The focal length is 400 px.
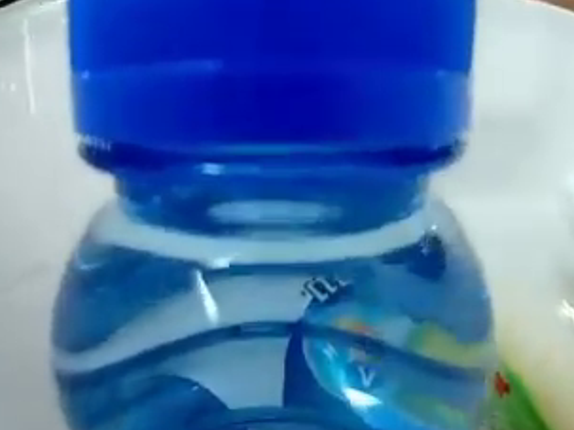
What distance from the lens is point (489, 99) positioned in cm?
11.4

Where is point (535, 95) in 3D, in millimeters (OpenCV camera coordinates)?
(85, -45, 115)

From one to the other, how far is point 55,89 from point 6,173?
2.6cm

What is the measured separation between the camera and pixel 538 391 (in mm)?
72

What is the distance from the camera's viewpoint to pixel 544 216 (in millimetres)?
125

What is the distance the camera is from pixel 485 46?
11.0 cm

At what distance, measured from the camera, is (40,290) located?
96 mm

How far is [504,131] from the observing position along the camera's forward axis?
0.118 metres

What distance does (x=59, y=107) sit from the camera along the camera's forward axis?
0.305 feet

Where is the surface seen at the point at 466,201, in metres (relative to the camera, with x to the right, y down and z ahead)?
(0.059, -0.006, 0.122)

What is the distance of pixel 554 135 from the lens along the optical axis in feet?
0.389

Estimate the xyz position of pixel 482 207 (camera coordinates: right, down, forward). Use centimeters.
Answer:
(6.5, -0.5, 12.3)

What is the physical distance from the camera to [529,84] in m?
0.114

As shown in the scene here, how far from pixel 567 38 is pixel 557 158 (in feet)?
0.154

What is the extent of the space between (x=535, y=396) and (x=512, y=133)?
0.277ft
